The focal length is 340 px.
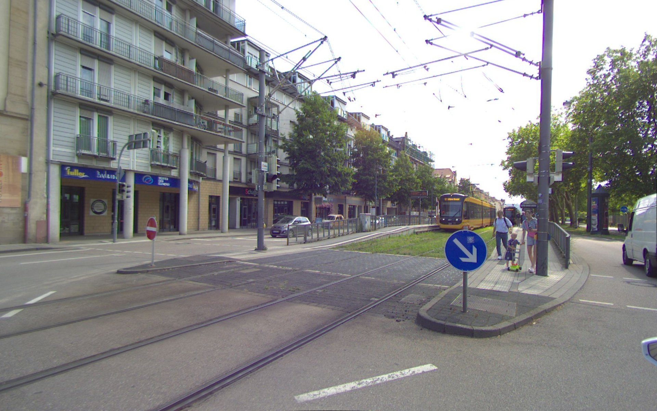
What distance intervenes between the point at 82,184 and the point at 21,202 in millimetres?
6067

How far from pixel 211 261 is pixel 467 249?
7655 mm

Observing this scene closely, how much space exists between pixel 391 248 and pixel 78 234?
65.2 feet

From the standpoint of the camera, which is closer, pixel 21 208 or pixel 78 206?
pixel 21 208

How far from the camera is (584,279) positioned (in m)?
8.49

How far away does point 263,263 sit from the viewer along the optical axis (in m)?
10.2

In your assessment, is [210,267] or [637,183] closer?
[210,267]

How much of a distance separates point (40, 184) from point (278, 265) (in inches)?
551

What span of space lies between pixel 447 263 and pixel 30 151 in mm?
19263

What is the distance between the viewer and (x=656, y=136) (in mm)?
35455

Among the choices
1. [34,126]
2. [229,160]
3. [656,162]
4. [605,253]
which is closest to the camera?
[605,253]

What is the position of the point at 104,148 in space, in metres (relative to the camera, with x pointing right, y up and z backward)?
(-12.38, 3.11, -18.43)

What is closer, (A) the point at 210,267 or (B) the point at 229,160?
(A) the point at 210,267

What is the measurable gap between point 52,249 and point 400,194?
179ft

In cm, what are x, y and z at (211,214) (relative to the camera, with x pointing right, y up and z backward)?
(-1115, -56, -3148)

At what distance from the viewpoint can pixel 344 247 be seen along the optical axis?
49.1 feet

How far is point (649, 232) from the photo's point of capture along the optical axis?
8950mm

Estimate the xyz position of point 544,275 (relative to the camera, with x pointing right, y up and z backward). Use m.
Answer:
(5.55, -1.69, -8.75)

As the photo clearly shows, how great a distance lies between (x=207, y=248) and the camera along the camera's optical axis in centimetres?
1454

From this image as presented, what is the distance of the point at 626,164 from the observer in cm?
3717

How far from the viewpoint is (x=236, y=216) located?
3281 centimetres

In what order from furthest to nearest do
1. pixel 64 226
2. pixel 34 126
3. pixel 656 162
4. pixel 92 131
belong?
pixel 656 162
pixel 64 226
pixel 92 131
pixel 34 126

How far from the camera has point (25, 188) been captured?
15577 millimetres
